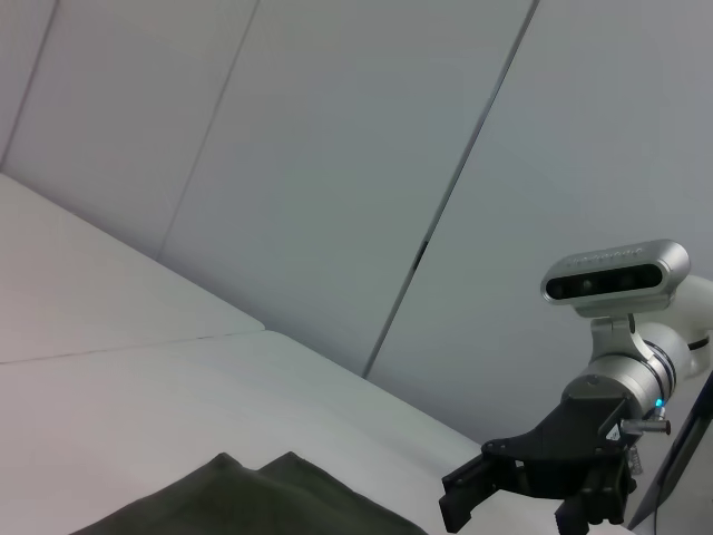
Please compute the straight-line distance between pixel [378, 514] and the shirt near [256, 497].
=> 9.4 centimetres.
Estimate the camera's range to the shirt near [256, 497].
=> 50.7 centimetres.
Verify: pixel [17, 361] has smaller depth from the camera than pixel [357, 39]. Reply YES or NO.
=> YES.
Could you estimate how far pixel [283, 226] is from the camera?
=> 102.2 centimetres.
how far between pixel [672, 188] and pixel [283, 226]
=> 52.7 centimetres.
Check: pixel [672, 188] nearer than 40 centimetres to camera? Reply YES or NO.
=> NO.
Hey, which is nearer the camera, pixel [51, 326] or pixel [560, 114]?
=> Pixel [51, 326].
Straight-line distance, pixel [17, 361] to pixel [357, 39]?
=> 64.3 centimetres.
